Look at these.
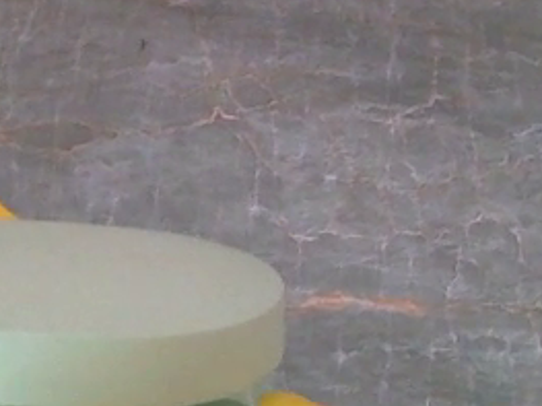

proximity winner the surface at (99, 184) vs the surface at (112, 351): the surface at (112, 351)
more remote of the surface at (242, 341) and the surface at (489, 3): the surface at (489, 3)
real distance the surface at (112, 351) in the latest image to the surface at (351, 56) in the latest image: 0.33 metres
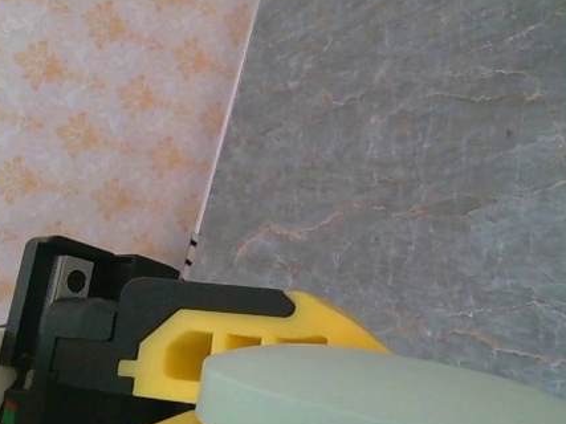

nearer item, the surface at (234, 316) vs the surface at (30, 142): the surface at (234, 316)
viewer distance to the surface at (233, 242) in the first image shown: 0.39 metres
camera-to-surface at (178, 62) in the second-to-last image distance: 0.41 metres
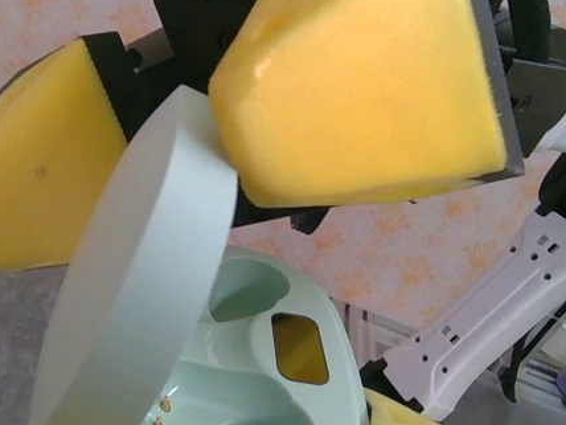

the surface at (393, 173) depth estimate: 0.07 metres
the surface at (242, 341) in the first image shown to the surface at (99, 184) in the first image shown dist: 0.34 metres
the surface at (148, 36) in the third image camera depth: 0.15 metres
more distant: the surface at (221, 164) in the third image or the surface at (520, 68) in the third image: the surface at (520, 68) in the third image
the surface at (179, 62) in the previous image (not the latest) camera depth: 0.73 metres
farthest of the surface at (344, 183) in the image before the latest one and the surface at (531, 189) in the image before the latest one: the surface at (344, 183) in the image before the latest one
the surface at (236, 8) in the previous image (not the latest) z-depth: 0.76 metres
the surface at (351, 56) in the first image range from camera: 0.39 metres
